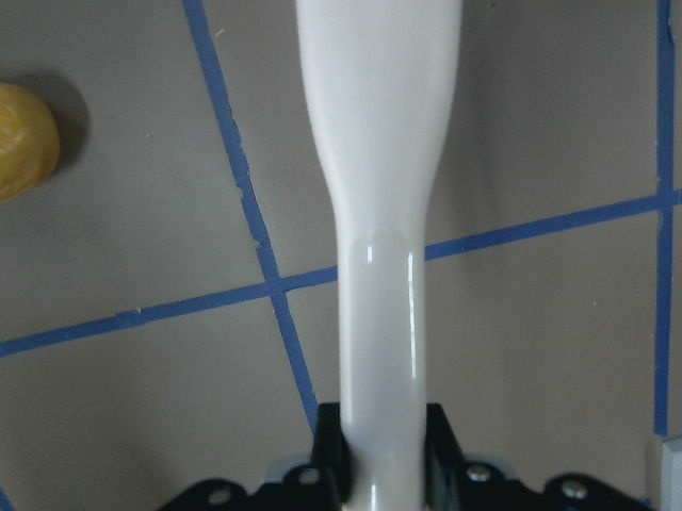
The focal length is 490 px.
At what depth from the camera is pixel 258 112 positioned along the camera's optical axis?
0.898 ft

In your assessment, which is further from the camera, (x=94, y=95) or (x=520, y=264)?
(x=520, y=264)

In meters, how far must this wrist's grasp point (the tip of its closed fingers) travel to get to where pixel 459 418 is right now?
0.210

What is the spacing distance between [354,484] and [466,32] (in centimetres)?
23.5

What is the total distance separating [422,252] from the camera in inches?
4.70

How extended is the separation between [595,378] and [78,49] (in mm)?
381

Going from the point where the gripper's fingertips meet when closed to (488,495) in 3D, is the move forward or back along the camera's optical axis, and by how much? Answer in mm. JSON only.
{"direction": "back", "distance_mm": 55}

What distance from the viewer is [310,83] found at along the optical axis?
11.7cm

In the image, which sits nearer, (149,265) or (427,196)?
(427,196)

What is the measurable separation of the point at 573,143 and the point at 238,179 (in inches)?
7.76

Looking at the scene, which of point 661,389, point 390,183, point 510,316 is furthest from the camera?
point 661,389

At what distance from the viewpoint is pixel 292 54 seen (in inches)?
10.40

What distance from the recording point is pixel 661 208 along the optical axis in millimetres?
305

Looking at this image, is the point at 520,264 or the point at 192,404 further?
the point at 192,404

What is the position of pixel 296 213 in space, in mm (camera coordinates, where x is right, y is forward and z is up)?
(-30, 295, 23)

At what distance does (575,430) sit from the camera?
0.359m

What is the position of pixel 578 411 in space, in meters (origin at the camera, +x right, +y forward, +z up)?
(0.166, 0.353, -0.114)

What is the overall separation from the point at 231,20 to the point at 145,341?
20.3 cm

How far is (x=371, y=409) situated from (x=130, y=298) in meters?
0.240

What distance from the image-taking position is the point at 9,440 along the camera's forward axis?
0.343m

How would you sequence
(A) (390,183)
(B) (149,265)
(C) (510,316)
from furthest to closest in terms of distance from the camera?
(C) (510,316)
(B) (149,265)
(A) (390,183)

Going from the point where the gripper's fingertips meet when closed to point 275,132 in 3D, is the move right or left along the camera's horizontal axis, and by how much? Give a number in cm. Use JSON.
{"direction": "left", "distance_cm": 5.1}

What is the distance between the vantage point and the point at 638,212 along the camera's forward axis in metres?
0.305

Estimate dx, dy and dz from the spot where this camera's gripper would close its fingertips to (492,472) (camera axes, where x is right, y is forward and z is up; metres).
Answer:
(0.023, -0.047, 0.010)

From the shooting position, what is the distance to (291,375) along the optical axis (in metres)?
0.334

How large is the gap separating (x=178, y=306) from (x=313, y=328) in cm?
8.7

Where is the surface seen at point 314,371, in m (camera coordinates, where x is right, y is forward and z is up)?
(-0.022, 0.334, -0.081)
